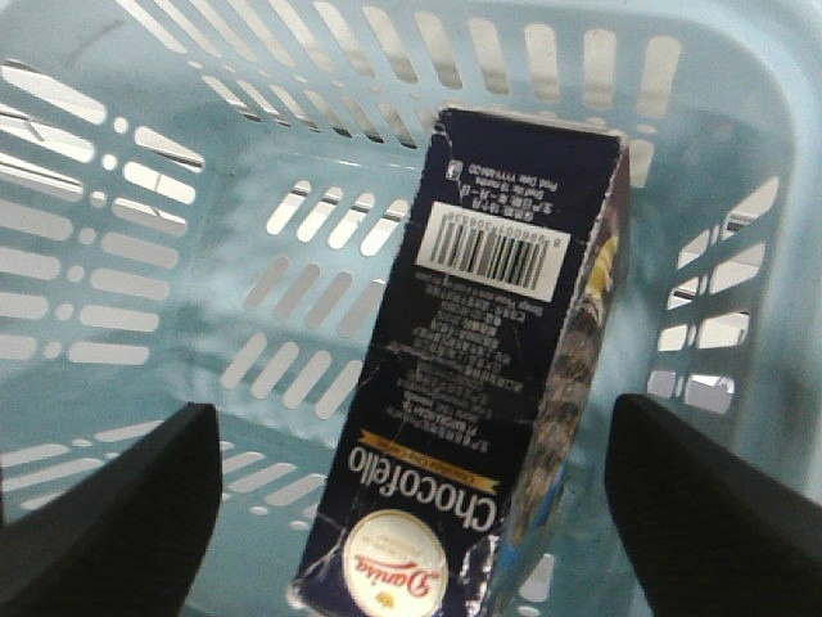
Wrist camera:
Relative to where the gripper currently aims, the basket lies 104 mm to the left and 14 mm up.
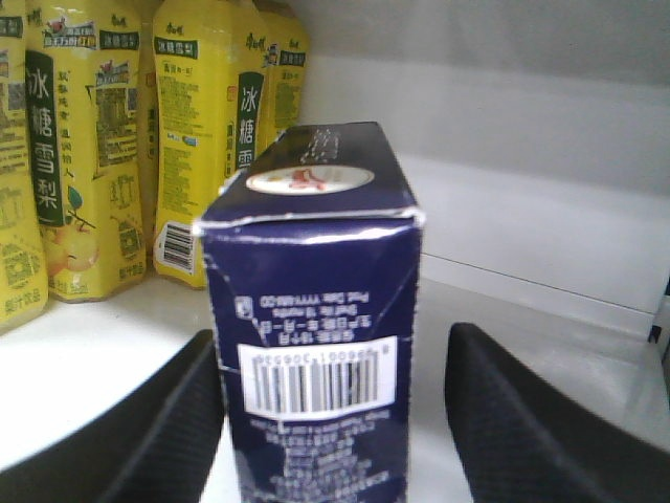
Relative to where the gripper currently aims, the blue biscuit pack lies 5 mm to the left and 37 mm up.
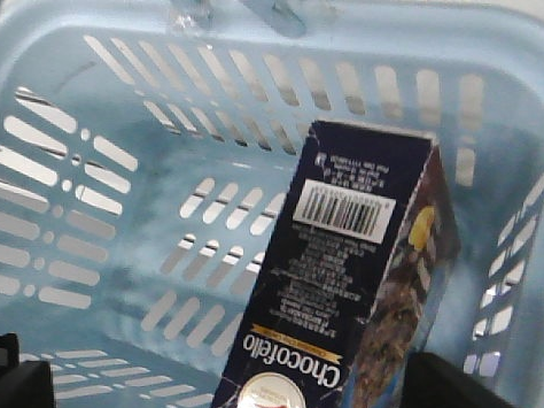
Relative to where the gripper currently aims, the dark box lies 26 mm to the right and 36 mm down.
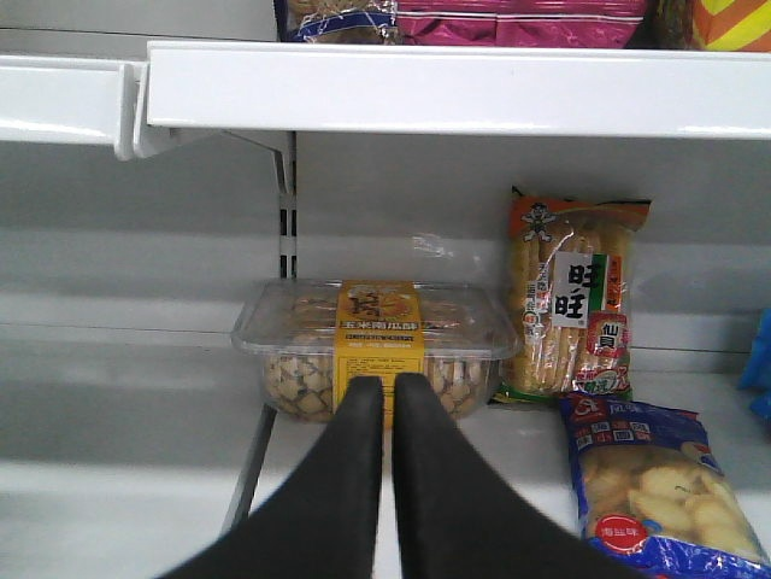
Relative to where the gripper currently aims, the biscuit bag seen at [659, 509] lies 178 mm to the right and 210 mm down.
